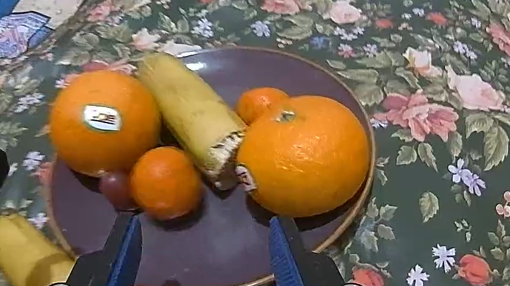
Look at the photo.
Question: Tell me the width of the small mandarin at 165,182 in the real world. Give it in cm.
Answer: It measures about 3.5 cm.

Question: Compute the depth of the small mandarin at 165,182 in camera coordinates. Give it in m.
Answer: Estimated at 0.182 m.

